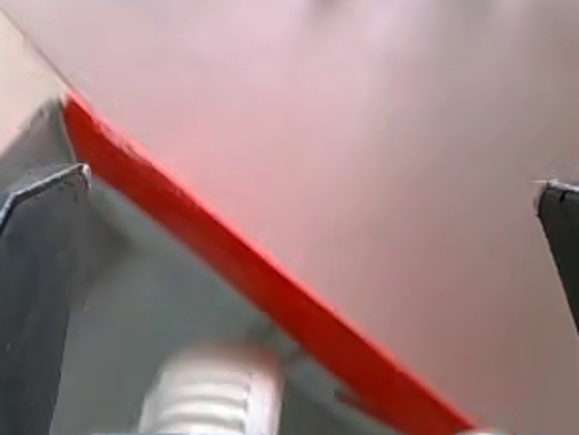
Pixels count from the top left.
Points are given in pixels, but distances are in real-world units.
1. What's the length of the vector from the spot at pixel (291, 50) to the spot at pixel (496, 52)?
0.079 m
2. Depth estimate for the spot at pixel (317, 25), please.
0.269 m
3. How far does the spot at pixel (168, 137) lie from the point of view of this shot?
0.245 m
4. depth from camera for the spot at pixel (31, 18)
0.247 m
